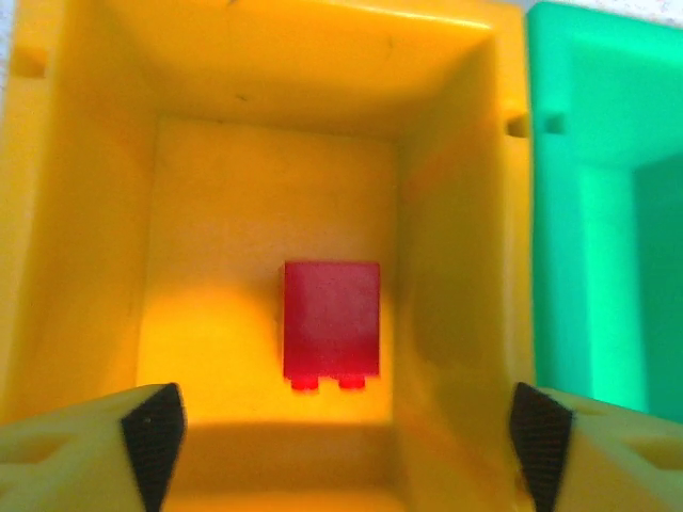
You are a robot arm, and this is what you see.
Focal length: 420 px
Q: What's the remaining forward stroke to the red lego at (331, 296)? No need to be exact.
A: About 5 cm, forward only.
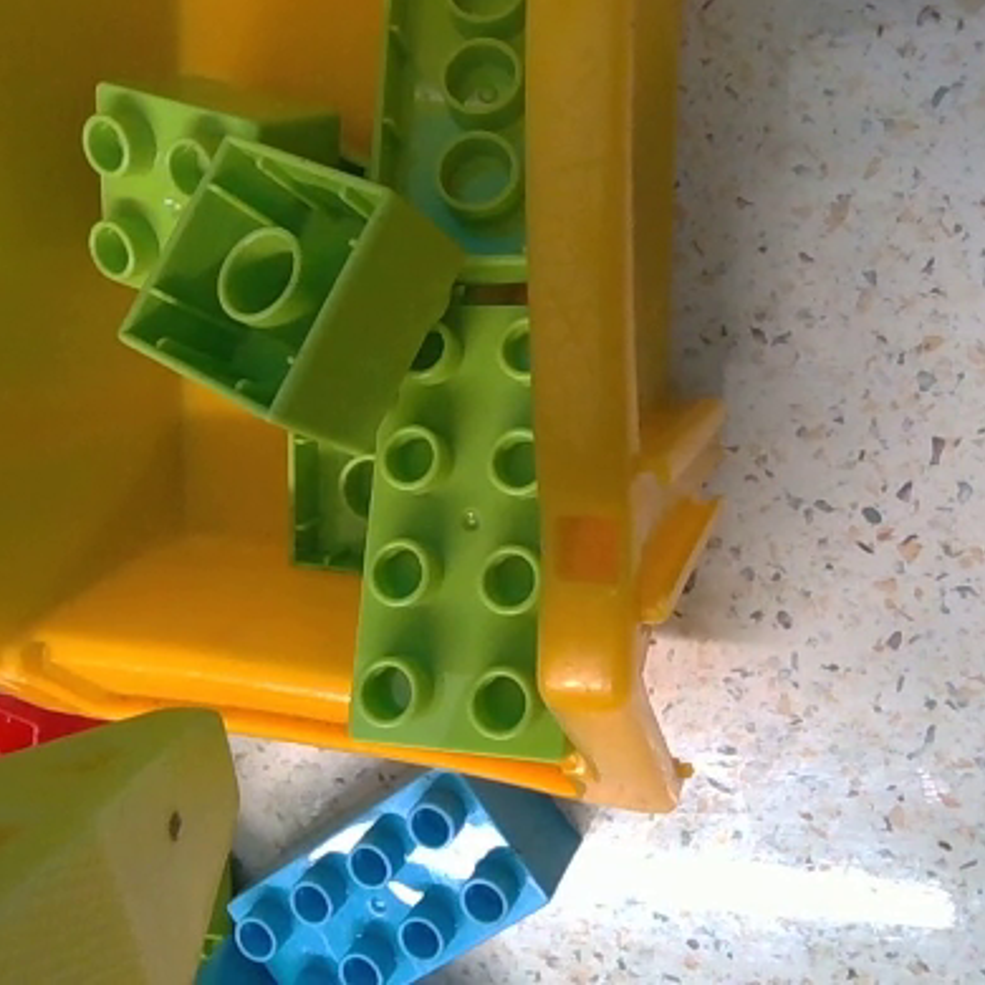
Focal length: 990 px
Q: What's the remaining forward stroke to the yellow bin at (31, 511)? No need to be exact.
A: About 7 cm, forward only.
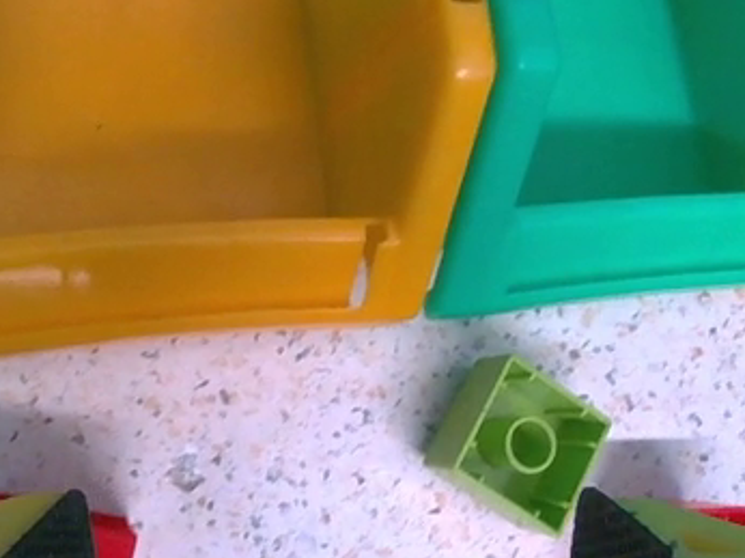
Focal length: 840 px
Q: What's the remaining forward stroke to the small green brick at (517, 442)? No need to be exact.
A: About 9 cm, forward only.
